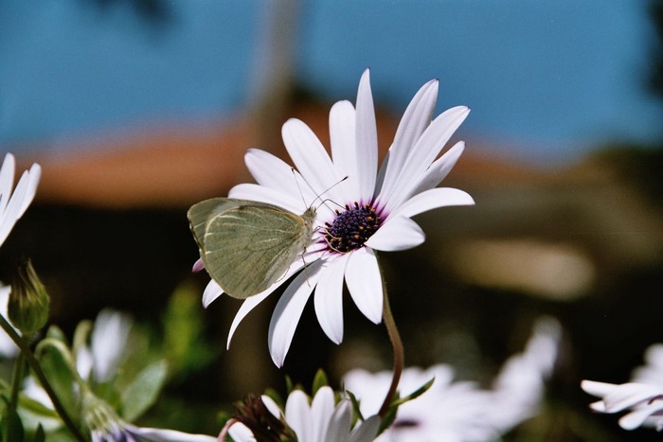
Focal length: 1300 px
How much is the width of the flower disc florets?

1.4 cm

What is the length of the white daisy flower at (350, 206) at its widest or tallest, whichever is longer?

7.5 cm

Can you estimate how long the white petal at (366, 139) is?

3.0 cm

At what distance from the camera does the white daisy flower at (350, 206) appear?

31.0 cm

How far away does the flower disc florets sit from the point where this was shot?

30.9 cm

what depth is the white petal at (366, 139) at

29.5 cm

